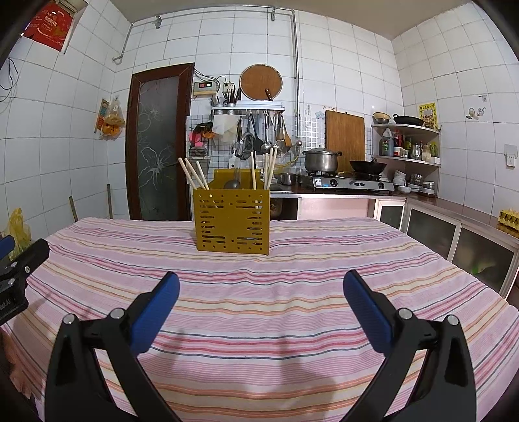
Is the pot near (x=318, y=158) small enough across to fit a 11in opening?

yes

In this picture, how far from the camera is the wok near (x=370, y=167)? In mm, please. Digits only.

1318

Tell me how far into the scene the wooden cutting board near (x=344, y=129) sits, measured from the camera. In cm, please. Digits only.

162.2

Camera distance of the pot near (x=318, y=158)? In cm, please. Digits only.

129.4

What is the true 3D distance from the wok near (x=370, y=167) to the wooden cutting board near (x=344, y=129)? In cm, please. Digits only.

52.8

